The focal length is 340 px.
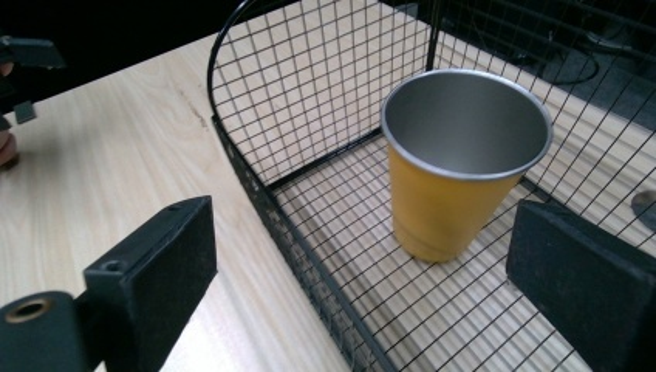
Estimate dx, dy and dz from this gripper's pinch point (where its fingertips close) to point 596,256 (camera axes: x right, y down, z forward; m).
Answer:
(0.043, 0.007, -0.048)

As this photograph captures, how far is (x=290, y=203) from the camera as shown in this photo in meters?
0.298

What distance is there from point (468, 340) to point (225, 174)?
9.84 inches

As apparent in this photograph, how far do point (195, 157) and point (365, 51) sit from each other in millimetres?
252

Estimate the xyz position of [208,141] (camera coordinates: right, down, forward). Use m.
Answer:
(-0.129, -0.047, 0.364)

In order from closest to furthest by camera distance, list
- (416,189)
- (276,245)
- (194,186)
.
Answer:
(416,189) < (276,245) < (194,186)

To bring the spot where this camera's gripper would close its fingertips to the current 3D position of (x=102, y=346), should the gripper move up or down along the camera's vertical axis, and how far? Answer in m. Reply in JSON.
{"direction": "down", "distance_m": 0.019}

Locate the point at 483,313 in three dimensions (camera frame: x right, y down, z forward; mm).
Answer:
(105, 86, 225)

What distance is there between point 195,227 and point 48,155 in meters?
0.417

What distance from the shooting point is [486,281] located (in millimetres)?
238

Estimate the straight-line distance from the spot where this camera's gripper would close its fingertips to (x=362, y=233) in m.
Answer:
0.163

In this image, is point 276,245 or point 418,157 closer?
point 418,157

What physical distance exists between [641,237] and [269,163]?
307 mm

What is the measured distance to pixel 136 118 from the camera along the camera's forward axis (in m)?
0.403

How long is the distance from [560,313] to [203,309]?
0.235 m

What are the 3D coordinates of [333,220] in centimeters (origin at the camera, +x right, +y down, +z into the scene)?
(0.5, 3.0, 28.3)

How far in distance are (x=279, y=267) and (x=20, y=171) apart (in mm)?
321

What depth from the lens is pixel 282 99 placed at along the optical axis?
396mm

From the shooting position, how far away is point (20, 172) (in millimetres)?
361

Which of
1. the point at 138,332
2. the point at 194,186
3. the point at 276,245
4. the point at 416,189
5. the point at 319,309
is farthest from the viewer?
the point at 194,186

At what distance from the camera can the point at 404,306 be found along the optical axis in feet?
0.770

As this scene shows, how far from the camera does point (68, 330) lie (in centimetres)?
4.3

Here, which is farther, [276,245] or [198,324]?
[276,245]

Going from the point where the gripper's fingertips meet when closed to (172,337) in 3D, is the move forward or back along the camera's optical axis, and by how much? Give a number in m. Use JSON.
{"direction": "back", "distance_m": 0.046}

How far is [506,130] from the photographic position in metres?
0.200

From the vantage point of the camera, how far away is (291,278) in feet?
0.848
